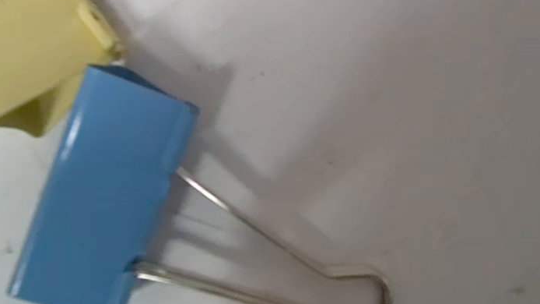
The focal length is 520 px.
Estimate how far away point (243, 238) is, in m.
0.12
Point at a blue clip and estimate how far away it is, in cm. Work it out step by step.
Position in the image: (127, 130)
Edges: (49, 176), (159, 216)
Size in pixels = √((159 - 49)² + (216 - 176)²) = 117 px
True size ≈ 2.5 cm
Distance = focal length · true size / size in pixels = 520 · 2.5 / 117 = 11.1 cm
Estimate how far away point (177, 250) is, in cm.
12.6
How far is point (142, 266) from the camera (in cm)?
12.1
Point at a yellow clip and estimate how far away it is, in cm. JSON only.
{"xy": [8, 6], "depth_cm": 12.1}
